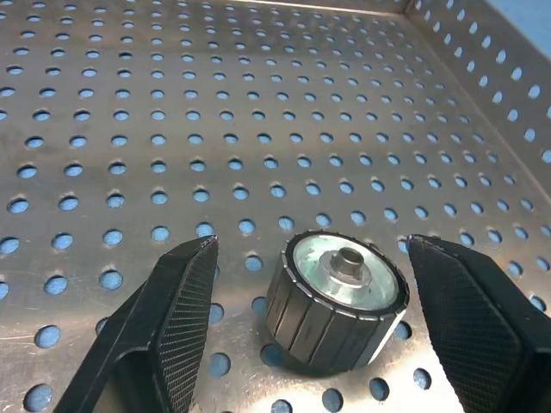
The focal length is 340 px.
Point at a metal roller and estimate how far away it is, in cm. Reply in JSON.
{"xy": [337, 297], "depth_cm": 10.5}
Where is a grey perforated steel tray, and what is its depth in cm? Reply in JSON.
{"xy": [164, 124], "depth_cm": 19.4}
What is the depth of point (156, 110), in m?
0.200
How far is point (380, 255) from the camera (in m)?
0.125
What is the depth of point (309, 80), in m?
0.242
